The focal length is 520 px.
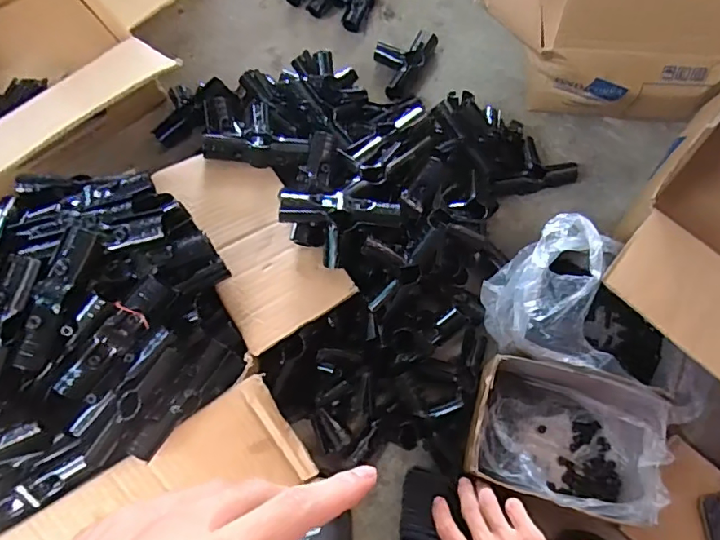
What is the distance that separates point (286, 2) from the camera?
0.94 metres

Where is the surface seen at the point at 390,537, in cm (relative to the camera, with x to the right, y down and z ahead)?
(3.8, 32.4, 62.6)

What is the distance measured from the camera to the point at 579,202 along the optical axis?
30.60 inches

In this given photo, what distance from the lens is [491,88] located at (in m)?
0.86

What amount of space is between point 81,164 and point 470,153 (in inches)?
21.58

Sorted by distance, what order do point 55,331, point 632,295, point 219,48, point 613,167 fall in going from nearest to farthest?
1. point 55,331
2. point 632,295
3. point 613,167
4. point 219,48

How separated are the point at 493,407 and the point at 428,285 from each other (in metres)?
0.17

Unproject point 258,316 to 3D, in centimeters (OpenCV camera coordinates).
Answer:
(-11.0, 5.2, 58.2)

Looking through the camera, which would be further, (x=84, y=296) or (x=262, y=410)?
(x=262, y=410)

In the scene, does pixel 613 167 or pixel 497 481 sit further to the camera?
pixel 613 167

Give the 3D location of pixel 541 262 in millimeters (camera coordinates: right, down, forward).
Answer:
(222, -9, 617)

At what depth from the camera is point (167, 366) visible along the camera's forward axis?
0.52 m

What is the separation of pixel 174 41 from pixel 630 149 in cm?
77.3

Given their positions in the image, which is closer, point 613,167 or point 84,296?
point 84,296

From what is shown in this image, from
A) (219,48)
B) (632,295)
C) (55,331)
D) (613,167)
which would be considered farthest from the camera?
(219,48)

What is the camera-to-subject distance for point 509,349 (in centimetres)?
64.3

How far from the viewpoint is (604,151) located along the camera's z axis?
2.651ft

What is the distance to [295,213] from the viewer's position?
1.854ft

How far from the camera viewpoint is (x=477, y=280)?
0.70 metres

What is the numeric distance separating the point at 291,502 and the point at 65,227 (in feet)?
1.37

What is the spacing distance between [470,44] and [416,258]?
50.5 centimetres

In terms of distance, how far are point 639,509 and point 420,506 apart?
236 mm

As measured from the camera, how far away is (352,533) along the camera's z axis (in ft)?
2.04
